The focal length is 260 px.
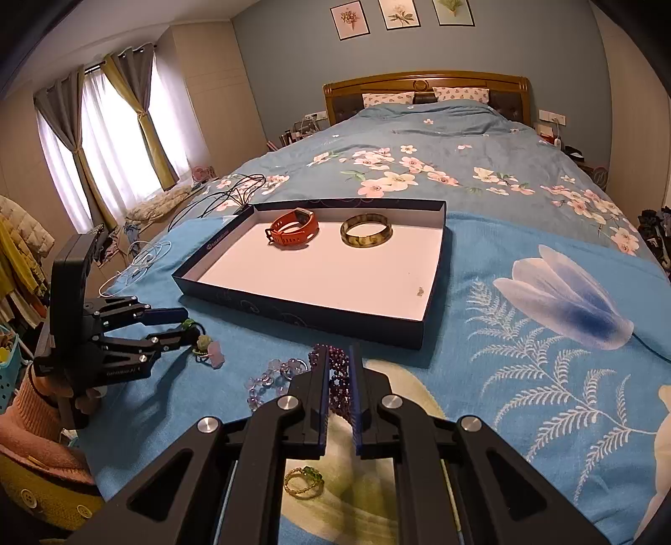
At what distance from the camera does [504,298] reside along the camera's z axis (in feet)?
0.612

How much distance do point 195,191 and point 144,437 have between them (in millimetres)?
2495

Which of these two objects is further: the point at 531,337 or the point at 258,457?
the point at 531,337

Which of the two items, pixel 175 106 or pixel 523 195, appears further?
pixel 175 106

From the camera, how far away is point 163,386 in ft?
0.626

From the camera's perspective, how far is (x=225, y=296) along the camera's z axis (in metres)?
0.239

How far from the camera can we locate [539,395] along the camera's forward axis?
12.0 cm

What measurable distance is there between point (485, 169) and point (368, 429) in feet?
2.812

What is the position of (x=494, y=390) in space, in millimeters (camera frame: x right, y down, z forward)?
(102, 65, 136)

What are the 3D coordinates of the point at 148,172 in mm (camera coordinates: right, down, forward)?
(-1850, -1164, 1831)

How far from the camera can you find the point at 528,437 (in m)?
0.103

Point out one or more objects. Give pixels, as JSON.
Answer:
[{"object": "dark purple beaded strand", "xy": [338, 377]}, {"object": "gold ring", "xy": [303, 482]}]

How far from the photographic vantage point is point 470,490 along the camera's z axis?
0.149 ft

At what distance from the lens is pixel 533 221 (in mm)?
387

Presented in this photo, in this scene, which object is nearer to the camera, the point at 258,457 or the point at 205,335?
the point at 258,457

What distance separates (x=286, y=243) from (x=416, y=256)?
0.159 metres

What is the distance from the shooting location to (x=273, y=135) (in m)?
2.529

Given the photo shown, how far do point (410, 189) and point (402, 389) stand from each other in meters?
0.476
